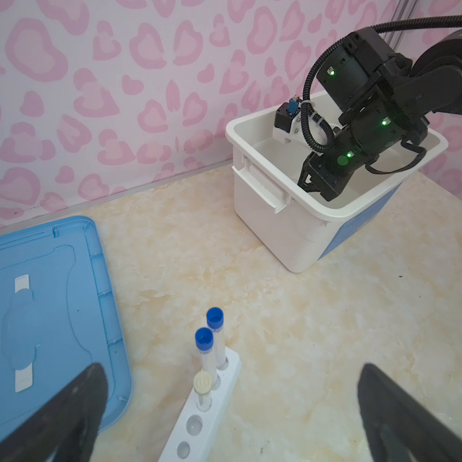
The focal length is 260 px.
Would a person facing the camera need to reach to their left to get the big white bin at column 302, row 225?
Yes.
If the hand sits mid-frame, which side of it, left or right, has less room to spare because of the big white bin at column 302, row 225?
Right.
